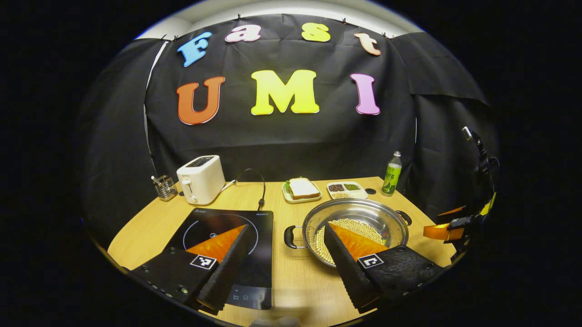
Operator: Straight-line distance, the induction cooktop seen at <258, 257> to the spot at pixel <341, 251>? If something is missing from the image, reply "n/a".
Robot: Roughly 220mm
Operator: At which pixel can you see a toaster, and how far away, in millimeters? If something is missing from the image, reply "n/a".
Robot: <200, 179>, 428mm
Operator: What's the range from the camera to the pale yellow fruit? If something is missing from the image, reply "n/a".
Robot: n/a
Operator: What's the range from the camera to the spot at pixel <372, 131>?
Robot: Roughly 706mm
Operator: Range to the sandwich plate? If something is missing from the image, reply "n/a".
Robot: Roughly 521mm
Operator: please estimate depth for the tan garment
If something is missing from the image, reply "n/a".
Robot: n/a
